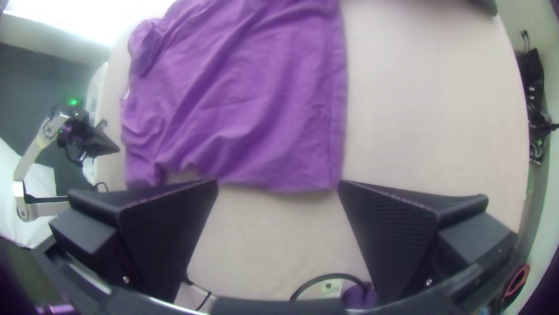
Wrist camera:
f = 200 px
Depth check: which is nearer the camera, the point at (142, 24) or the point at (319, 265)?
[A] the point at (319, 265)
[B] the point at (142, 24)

[A] the point at (319, 265)

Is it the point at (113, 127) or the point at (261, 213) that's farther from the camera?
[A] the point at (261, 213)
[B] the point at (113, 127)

[B] the point at (113, 127)

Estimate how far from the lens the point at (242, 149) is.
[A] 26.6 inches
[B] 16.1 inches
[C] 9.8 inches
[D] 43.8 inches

[C] 9.8 inches

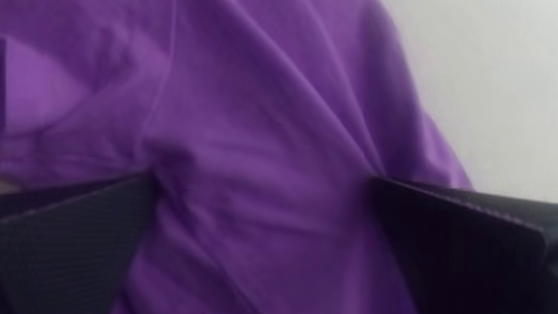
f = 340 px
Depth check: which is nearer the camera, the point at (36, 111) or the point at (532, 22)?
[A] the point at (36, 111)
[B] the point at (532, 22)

[A] the point at (36, 111)

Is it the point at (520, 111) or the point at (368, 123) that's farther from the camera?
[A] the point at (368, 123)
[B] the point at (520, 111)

[B] the point at (520, 111)

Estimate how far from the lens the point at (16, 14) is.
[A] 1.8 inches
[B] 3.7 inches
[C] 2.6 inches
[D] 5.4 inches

[B] 3.7 inches

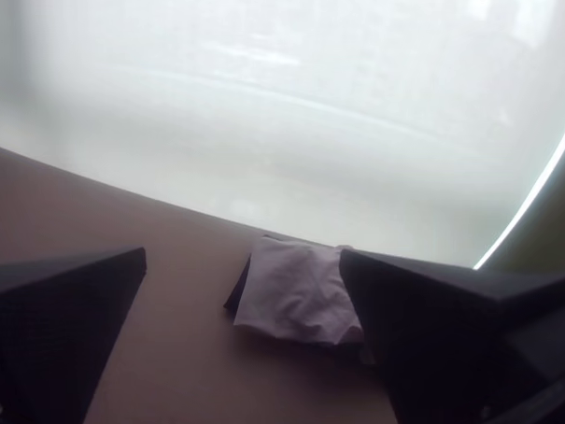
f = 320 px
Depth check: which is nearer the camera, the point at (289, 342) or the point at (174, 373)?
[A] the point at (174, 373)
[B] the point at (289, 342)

[A] the point at (174, 373)

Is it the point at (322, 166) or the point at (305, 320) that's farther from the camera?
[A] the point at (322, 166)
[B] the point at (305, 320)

[A] the point at (322, 166)

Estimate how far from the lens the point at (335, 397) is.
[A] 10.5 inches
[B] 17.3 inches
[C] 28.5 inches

[B] 17.3 inches

